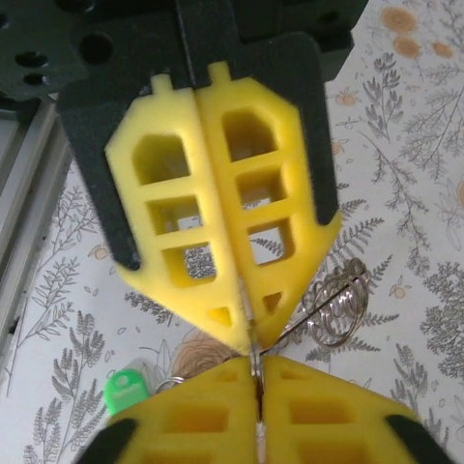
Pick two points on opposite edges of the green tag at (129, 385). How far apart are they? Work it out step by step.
True size ≈ 2.2 cm
Edge pixels: (105, 398), (143, 379)
Size in the image = √((143 - 105)² + (398 - 379)²) = 42 px
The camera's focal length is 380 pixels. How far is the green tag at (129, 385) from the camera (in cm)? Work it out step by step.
Depth = focal length × true size / size in the image = 380 × 2.2 / 42 = 19.9 cm
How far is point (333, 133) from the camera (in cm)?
31.4
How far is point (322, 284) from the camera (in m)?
0.255
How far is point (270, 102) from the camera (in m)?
0.076
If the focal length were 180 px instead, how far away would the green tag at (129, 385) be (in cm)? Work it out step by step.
Depth = focal length × true size / size in the image = 180 × 2.2 / 42 = 9.4 cm
